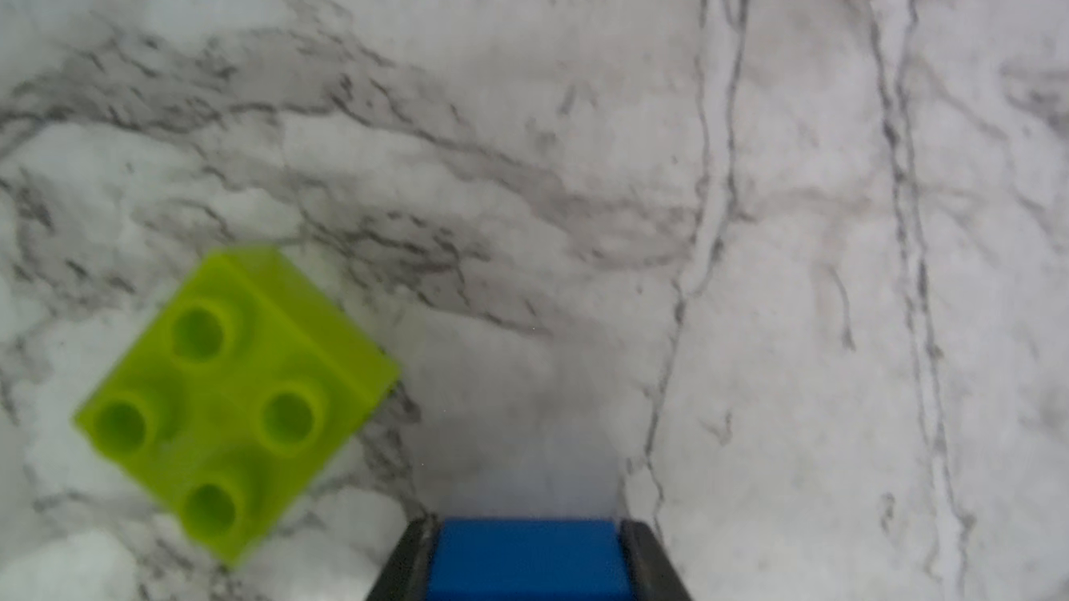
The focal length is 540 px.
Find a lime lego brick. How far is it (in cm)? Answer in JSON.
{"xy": [249, 381], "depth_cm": 7.3}
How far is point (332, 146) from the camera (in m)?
0.087
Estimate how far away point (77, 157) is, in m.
0.086
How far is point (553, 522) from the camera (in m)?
0.090
